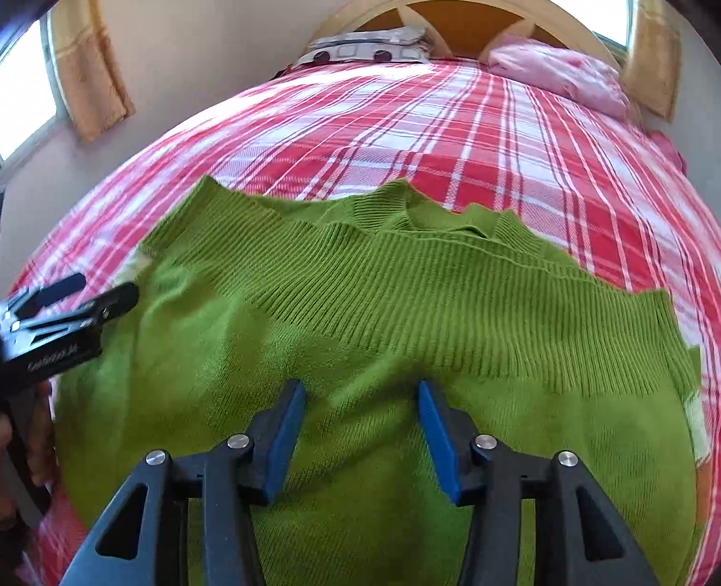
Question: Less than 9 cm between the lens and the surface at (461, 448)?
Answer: Yes.

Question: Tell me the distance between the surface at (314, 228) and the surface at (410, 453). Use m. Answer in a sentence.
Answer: Taking depth into account, the surface at (314, 228) and the surface at (410, 453) are 0.152 m apart.

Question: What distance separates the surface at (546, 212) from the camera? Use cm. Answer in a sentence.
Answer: The distance between the lens and the surface at (546, 212) is 20.7 cm.

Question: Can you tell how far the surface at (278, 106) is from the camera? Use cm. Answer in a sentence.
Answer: In this image, the depth of the surface at (278, 106) is roughly 52.0 cm.

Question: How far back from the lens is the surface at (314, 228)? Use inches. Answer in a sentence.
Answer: Relative to the camera, the surface at (314, 228) sits at a depth of 7.7 in.

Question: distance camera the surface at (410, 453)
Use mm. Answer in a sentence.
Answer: Looking through the camera, the surface at (410, 453) is about 102 mm away.

